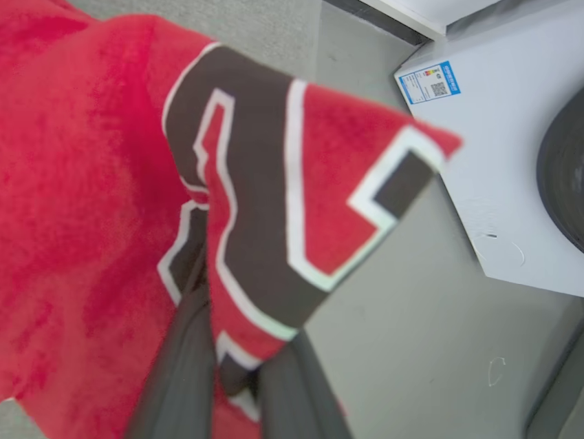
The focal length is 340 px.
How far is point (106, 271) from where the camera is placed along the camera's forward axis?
0.117 metres

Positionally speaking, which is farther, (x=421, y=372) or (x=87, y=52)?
(x=421, y=372)

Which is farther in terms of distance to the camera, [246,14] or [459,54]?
[459,54]

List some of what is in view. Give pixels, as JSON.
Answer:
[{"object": "washing machine", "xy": [548, 182]}]

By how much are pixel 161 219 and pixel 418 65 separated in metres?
0.767

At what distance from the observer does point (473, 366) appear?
97.6 cm

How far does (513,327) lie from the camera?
1.067m

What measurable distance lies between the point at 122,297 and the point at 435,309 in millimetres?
887

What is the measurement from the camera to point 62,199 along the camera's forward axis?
0.356ft

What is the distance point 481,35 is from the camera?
2.216ft

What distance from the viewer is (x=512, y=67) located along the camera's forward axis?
63.5 cm

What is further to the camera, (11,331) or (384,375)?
(384,375)

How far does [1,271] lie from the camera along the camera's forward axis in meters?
0.101

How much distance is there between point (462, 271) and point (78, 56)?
98.3 centimetres

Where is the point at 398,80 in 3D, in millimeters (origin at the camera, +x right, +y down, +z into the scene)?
(231, -306, 790)

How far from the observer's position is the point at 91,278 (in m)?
0.115

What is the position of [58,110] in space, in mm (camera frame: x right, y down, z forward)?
(-80, -38, 104)

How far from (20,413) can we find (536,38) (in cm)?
78.5
